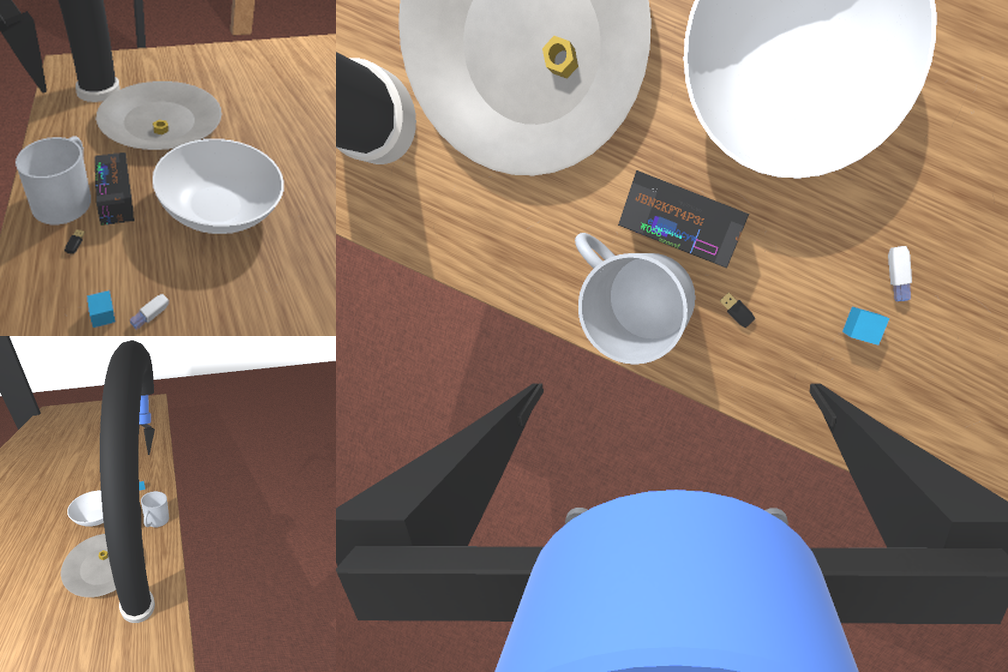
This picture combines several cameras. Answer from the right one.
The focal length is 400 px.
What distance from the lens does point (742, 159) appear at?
0.322m

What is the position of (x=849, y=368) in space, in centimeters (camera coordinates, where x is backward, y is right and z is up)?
(-38.9, 17.5, -3.1)

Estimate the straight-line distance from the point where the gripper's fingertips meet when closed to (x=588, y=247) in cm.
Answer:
20.3

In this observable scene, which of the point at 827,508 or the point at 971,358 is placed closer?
the point at 971,358

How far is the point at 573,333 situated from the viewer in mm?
418

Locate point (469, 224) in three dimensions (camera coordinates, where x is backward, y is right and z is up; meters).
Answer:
(-0.408, -0.208, 0.114)

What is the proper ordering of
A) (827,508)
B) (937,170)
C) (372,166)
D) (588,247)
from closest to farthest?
(588,247), (937,170), (372,166), (827,508)

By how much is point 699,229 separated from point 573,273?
0.474ft

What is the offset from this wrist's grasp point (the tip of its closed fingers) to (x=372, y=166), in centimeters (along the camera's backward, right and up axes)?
(-25.4, -31.0, 19.5)

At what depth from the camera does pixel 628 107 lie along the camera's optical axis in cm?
34.5

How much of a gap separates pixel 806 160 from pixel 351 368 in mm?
1383

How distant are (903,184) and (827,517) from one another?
99.5 cm

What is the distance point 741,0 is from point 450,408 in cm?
120.5

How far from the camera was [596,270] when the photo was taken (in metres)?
0.311

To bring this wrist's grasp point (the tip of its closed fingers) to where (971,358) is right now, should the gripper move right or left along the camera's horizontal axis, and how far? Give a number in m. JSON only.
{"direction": "right", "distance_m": 0.280}

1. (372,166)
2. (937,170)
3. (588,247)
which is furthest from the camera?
(372,166)

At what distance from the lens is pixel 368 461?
124.5cm

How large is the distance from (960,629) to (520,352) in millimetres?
1444

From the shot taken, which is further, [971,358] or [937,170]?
[971,358]

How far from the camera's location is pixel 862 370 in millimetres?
388

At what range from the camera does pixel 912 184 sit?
350 mm

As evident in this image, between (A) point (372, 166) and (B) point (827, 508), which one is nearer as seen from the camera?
(A) point (372, 166)

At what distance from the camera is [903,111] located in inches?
11.55

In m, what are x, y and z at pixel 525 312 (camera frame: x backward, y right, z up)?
(-0.420, -0.156, 0.025)

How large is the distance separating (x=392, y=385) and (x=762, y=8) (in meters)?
1.307

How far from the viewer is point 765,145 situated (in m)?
0.347

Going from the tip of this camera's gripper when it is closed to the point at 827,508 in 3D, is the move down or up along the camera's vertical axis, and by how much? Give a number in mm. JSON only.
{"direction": "down", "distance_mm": 449}
